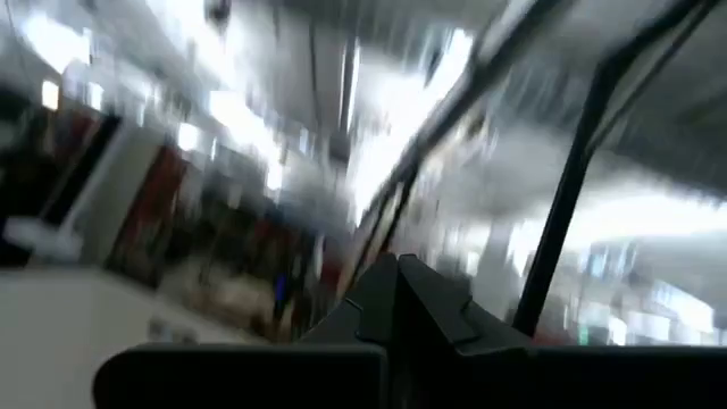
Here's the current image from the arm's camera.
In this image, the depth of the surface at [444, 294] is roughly 7.7 centimetres.
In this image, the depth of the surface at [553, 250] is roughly 73.1 centimetres.
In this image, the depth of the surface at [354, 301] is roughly 7.4 centimetres.
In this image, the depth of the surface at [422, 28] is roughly 235.9 centimetres.
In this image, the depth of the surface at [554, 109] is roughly 260.9 centimetres.
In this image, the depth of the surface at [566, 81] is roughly 244.6 centimetres.
